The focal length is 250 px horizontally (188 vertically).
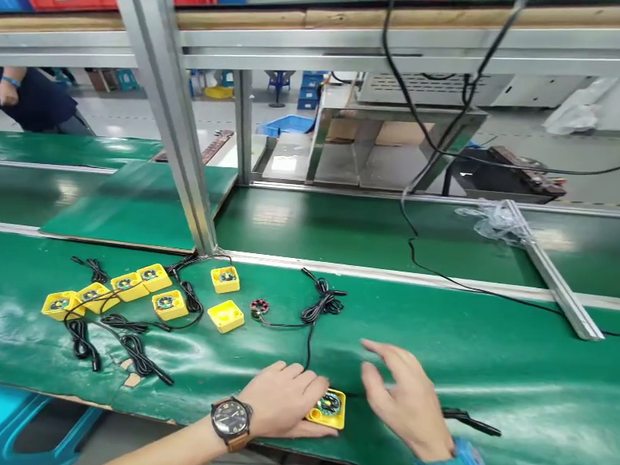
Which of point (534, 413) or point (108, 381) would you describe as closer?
point (108, 381)

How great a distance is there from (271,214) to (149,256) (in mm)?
421

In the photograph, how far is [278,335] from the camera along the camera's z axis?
446mm

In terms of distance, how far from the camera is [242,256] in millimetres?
613

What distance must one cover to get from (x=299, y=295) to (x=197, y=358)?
0.250 m

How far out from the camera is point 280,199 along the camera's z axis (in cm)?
87.8

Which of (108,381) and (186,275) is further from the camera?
(186,275)

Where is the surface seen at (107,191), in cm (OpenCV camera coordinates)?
(-66.6, -18.5, 70.6)

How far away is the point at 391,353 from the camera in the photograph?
35.5 centimetres

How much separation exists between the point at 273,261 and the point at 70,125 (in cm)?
189.3

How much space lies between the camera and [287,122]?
1.808 m

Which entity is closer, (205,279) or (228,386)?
(228,386)

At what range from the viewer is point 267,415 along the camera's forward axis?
0.278m

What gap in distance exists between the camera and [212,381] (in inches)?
13.85

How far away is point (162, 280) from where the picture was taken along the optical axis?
456 mm

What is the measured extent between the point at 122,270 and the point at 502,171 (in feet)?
5.519

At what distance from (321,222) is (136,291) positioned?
623mm

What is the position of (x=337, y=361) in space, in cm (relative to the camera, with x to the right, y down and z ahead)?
(4.5, 29.8, 44.0)

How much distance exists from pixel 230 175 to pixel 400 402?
870 mm

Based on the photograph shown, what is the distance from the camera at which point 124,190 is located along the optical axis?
72.2 cm

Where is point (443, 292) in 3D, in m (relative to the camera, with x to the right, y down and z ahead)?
(0.277, 0.177, 0.621)
